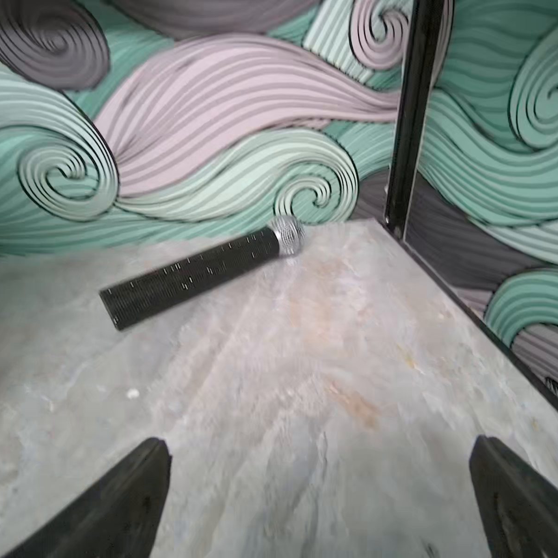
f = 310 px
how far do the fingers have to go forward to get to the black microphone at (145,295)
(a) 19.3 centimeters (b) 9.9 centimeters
a
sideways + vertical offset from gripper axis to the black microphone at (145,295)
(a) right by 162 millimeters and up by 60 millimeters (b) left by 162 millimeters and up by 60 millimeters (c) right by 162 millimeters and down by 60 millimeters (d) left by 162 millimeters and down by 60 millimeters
d
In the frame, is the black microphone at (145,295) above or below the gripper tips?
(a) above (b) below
a
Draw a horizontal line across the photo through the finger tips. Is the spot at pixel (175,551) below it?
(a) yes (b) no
a
